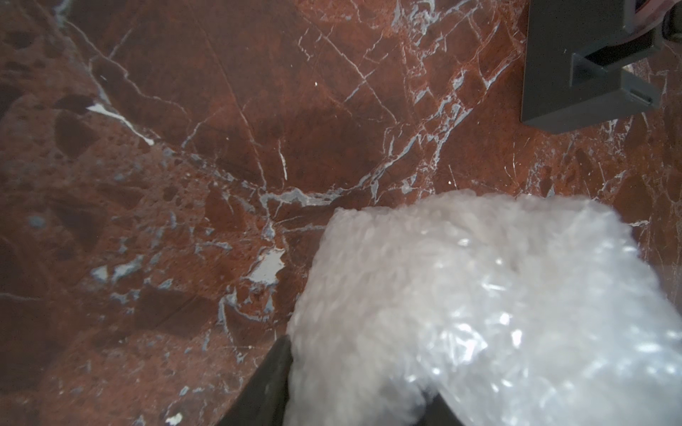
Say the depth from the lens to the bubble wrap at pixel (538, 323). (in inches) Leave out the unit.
2.3
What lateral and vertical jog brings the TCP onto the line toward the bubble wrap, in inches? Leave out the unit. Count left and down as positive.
(-1.9, -1.6)
